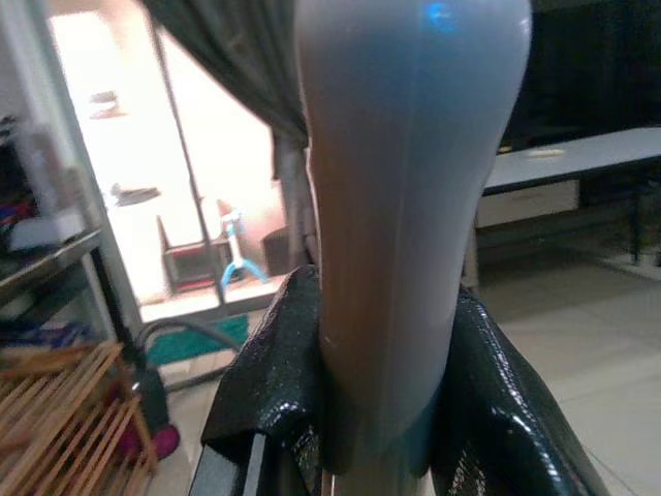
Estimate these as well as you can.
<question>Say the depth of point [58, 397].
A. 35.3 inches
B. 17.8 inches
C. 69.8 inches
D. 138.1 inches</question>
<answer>A</answer>
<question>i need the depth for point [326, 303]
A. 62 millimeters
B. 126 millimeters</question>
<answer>A</answer>
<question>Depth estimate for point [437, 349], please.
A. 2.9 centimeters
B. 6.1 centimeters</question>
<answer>B</answer>
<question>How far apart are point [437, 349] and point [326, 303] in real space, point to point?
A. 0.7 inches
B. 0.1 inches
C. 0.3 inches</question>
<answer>A</answer>
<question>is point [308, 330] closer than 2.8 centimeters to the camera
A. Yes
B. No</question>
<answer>B</answer>
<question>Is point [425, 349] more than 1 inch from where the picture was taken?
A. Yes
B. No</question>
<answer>A</answer>
